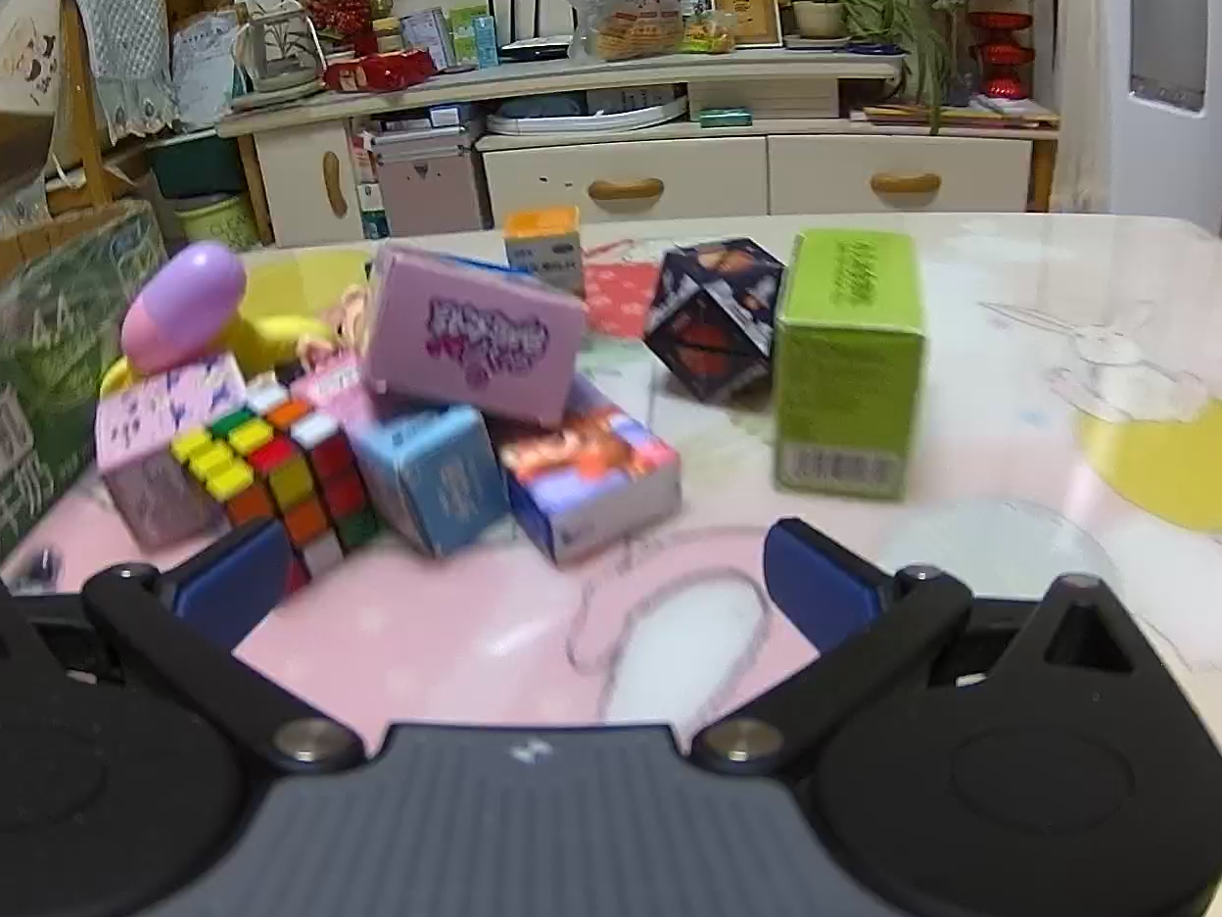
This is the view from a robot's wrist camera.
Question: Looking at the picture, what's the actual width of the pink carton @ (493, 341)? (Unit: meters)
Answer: My estimate is 0.046 meters.

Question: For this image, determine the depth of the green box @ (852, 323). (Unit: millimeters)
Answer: That's 204 millimeters.

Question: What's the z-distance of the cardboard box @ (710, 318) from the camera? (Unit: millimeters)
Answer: Maybe 273 millimeters.

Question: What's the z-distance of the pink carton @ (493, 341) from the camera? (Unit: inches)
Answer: Maybe 9.6 inches.

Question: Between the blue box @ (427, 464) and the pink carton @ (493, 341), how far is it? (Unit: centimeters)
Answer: Estimated: 4.7 centimeters.

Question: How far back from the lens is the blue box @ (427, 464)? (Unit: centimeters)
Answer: Around 22.8 centimeters.

